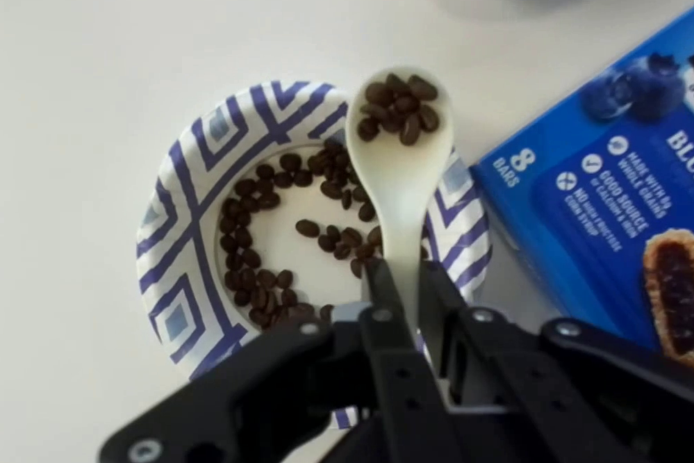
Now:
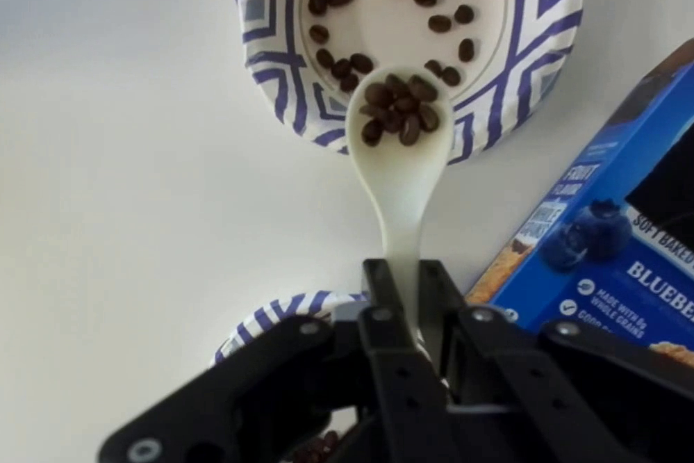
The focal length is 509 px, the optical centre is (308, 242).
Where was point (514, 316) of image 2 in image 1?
[531, 159]
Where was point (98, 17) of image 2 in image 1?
out of view
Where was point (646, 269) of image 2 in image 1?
[688, 142]
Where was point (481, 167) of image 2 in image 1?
[534, 28]
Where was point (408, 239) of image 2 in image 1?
moved
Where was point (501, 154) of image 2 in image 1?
[560, 20]
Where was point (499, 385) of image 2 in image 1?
on the gripper
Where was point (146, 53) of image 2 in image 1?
out of view
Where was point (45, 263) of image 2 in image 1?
[47, 8]
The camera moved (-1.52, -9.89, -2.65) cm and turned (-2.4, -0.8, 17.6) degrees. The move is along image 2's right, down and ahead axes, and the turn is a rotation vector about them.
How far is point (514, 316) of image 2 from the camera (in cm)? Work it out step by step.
In image 1: (531, 159)
Lens distortion: small
Without the rotation = (531, 159) rotated by (2.4, 0.8, -17.6) degrees = (502, 71)
Disparity in y = 71 - 316 = -245 px
Pixels from centre = 71 - 242 = -171 px
Depth = (focal length · move down - pixels from centre · move ahead) / disparity = (509 · (-9.89) - (-171) · (-2.65)) / (-245) = (-5034.01 - 453.15) / (-245) = -5487.16 / (-245) = 22.4 cm
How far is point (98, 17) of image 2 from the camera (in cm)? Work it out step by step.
In image 1: out of view, so can't triangulate
Estimated depth ≈ 27.1 cm
